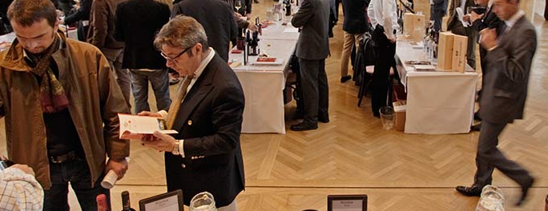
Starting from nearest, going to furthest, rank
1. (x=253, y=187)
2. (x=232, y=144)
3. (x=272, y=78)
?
(x=232, y=144)
(x=253, y=187)
(x=272, y=78)

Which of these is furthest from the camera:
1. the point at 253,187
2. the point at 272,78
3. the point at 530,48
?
the point at 272,78

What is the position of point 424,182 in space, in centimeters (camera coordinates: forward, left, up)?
(351, -117, -60)

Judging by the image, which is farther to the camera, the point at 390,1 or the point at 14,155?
the point at 390,1

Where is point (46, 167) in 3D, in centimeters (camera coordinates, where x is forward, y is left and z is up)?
(221, 94, -25)

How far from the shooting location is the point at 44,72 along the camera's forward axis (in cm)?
208

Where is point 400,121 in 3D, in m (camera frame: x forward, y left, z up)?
(4.43, -1.26, -0.16)

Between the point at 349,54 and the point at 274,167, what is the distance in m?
2.64

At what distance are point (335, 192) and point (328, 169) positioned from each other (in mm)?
399

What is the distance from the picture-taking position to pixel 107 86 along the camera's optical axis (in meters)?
2.27

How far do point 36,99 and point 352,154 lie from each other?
2.64 meters

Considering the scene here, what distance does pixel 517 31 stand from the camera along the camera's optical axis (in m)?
2.54

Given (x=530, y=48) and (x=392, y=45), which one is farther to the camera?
(x=392, y=45)

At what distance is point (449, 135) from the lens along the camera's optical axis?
4.29 m

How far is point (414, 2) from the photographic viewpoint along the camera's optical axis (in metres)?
13.8

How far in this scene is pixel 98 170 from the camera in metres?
2.32

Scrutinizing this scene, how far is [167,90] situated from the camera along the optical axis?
462cm

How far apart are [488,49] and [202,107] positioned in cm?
182

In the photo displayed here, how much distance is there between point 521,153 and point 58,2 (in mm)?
7008

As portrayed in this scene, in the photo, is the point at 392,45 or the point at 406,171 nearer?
the point at 406,171

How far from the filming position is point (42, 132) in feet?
7.06

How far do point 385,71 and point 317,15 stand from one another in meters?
0.97

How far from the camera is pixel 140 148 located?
174 inches
